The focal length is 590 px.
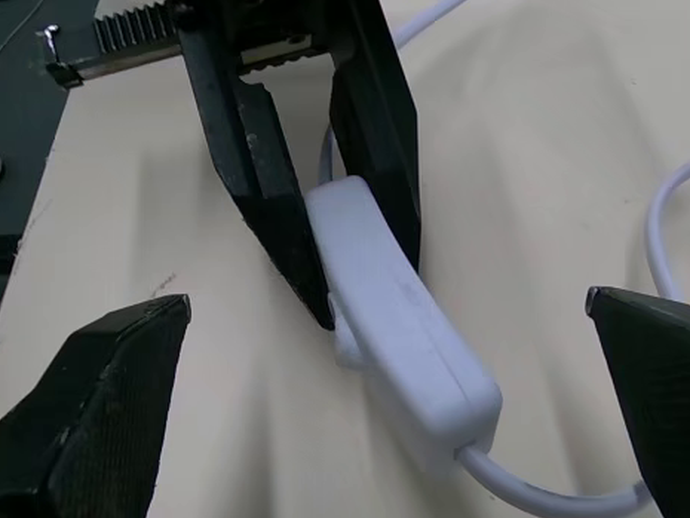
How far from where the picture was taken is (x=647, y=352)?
86mm

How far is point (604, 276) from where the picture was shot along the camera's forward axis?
0.570 ft

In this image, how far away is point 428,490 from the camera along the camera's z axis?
0.470 feet

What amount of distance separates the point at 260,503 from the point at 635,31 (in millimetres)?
221

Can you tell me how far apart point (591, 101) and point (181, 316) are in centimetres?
17.7

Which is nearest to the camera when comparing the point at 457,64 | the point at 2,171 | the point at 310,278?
the point at 310,278

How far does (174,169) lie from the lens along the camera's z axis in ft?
0.633

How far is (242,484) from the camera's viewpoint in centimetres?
14.2

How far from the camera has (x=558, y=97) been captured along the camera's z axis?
0.700ft

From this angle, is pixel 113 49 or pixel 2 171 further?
pixel 2 171

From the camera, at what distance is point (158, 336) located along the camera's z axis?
0.283 feet

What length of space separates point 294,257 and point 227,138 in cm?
2.8

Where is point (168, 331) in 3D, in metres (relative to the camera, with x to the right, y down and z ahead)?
(-0.028, 0.011, 0.091)

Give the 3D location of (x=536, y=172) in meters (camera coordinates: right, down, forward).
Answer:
(0.063, -0.028, 0.195)

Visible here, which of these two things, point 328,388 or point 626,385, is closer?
point 626,385

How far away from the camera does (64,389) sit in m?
0.067

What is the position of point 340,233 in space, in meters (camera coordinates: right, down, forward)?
(-0.001, -0.005, 0.110)

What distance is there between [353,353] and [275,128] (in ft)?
0.158

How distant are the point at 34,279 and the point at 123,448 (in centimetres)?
11.9

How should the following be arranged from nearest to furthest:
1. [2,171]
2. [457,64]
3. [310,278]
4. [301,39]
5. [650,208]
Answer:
[310,278] → [301,39] → [650,208] → [457,64] → [2,171]

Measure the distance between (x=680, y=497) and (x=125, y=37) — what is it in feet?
0.459

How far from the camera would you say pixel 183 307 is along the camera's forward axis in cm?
9.7

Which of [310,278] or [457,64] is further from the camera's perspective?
[457,64]
